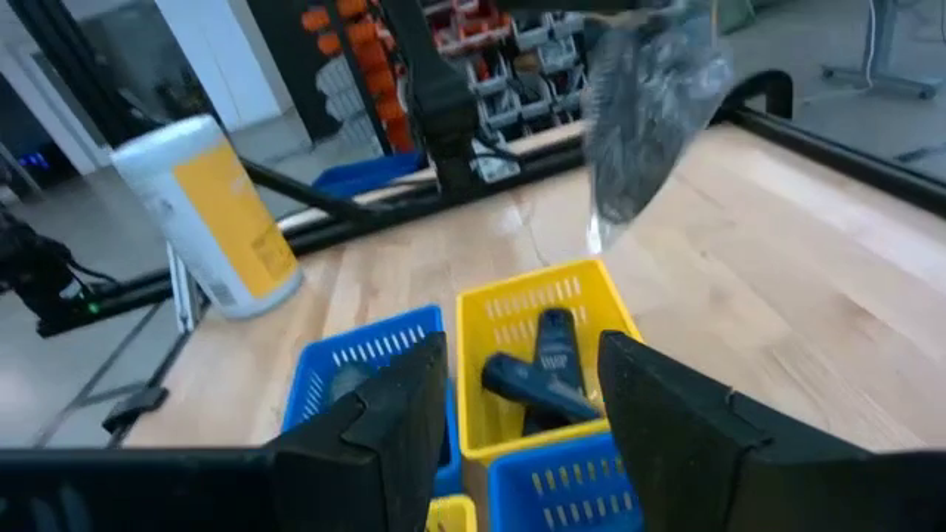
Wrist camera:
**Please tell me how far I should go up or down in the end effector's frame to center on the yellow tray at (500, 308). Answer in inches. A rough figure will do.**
The up/down move of the end effector in its own frame that lines it up with the yellow tray at (500, 308) is 4 inches down.

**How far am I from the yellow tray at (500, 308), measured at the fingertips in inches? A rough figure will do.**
The fingertips are 10 inches from the yellow tray at (500, 308).

